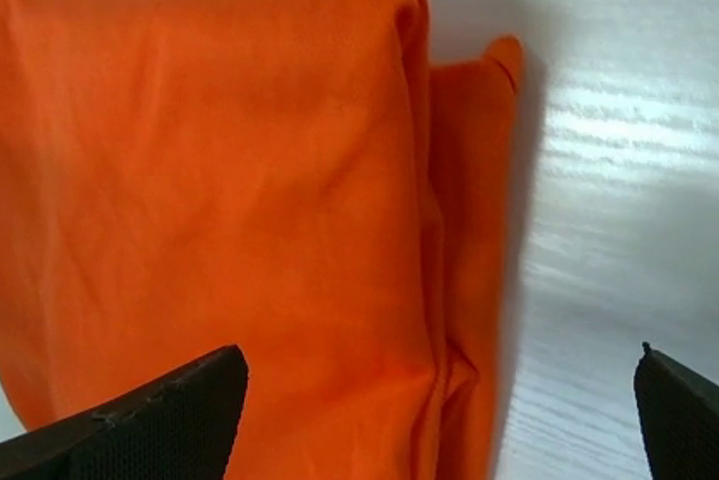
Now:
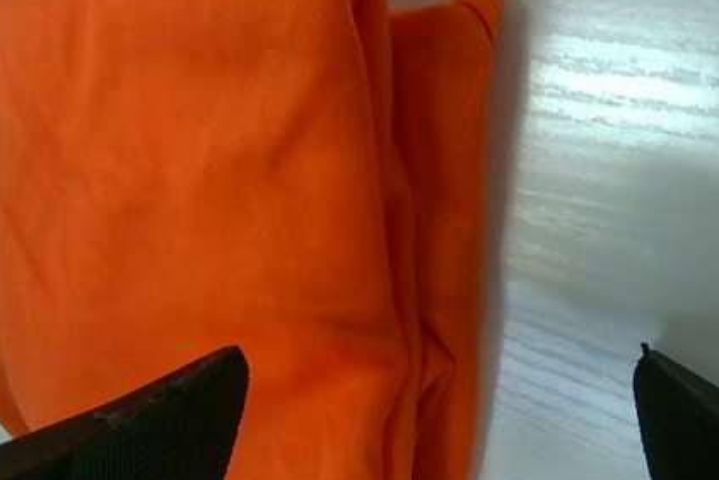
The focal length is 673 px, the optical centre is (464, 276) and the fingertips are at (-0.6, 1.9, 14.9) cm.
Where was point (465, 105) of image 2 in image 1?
[491, 145]
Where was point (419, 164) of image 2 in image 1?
[449, 196]
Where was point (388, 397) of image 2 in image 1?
[416, 403]
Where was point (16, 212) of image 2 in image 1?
[74, 236]
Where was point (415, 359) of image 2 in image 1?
[441, 369]
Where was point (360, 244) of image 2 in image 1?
[400, 263]
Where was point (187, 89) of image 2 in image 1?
[248, 128]
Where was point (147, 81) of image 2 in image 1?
[209, 121]
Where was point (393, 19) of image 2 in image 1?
[432, 72]
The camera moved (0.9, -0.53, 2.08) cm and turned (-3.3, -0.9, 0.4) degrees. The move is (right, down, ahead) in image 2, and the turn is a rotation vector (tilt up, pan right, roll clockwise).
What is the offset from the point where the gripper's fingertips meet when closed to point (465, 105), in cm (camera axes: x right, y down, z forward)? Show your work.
Same point in image 1: (491, 145)
Lens distortion: small
With the camera's turn undone = (491, 145) rotated by (3.3, 0.9, -0.4) degrees = (501, 104)
Parallax in x = 501 - 465 = 36 px
Pixels from centre = 501 - 464 = 37 px
Depth = (focal length × move right - pixels from centre × move ahead) / parallax = (673 × 0.9 - 37 × 2.08) / 36 = (605.7 - 76.96) / 36 = 528.74 / 36 = 14.7 cm
Right of the camera = (x - centre x) × depth / focal length = (465 - 464) × 14.7 / 673 = 0.0 cm
Down from the camera = (y - centre y) × depth / focal length = (105 - 276) × 14.7 / 673 = -3.7 cm
From the fingertips = (right, down, depth) - fingertips = (0.0, -3.7, 14.7) - (-0.6, 1.9, 14.9) = (0.6, -5.6, -0.2) cm
Between the fingers? no
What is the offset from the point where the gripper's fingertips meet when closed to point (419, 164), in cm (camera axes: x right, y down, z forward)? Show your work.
Same point in image 1: (449, 196)
Lens distortion: small
With the camera's turn undone = (449, 196) rotated by (3.3, 0.9, -0.4) degrees = (459, 156)
Parallax in x = 459 - 419 = 40 px
Pixels from centre = 459 - 464 = -5 px
Depth = (focal length × move right - pixels from centre × move ahead) / parallax = (673 × 0.9 - (-5) × 2.08) / 40 = (605.7 - (-10.4)) / 40 = 616.1 / 40 = 15.4 cm
Right of the camera = (x - centre x) × depth / focal length = (419 - 464) × 15.4 / 673 = -1.0 cm
Down from the camera = (y - centre y) × depth / focal length = (164 - 276) × 15.4 / 673 = -2.6 cm
From the fingertips = (right, down, depth) - fingertips = (-1.0, -2.6, 15.4) - (-0.6, 1.9, 14.9) = (-0.4, -4.5, 0.5) cm
Between the fingers? no
